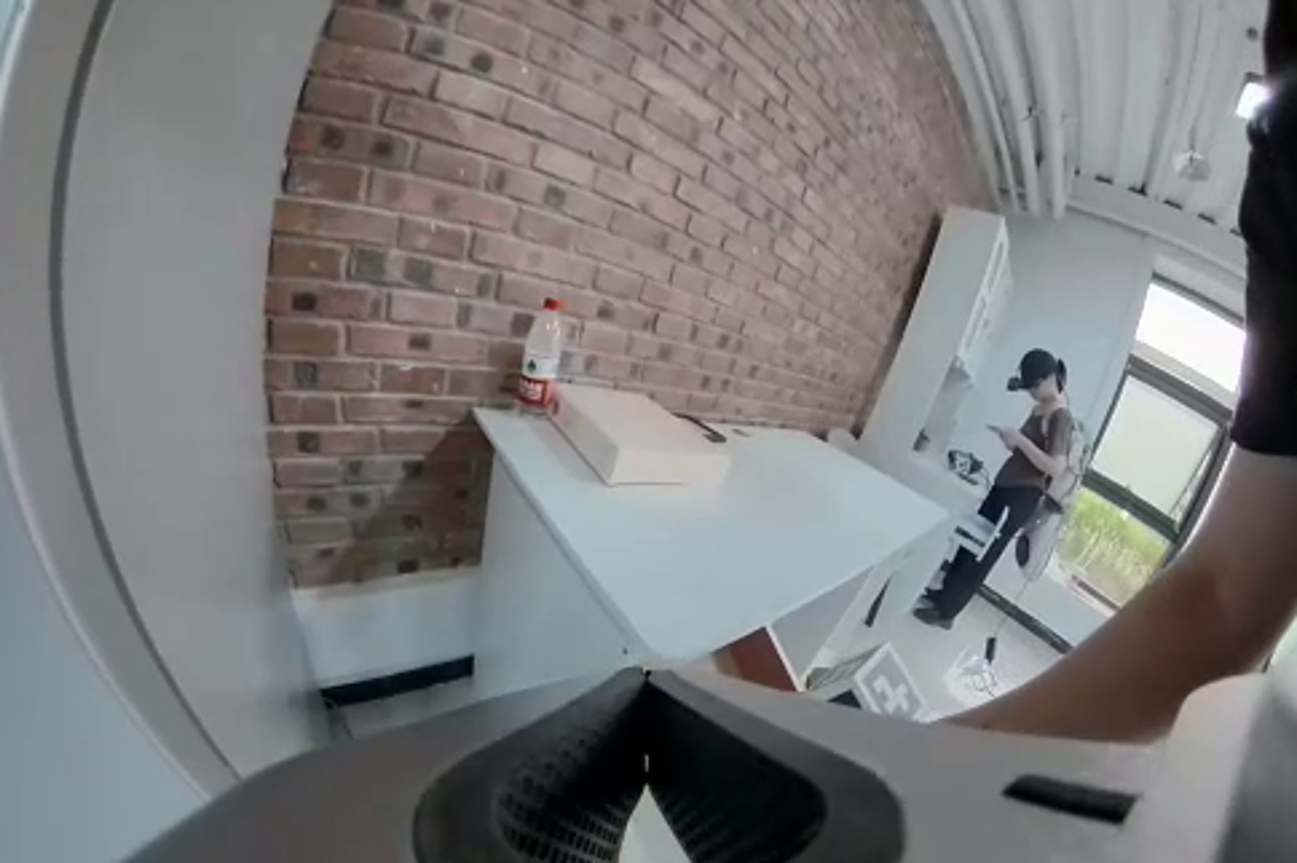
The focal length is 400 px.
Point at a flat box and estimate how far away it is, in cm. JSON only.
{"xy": [633, 438], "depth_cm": 64.5}
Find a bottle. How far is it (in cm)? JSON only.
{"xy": [548, 352], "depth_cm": 70.6}
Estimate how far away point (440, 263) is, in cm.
58.4
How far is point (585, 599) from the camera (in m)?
0.47
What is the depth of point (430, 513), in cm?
79.0
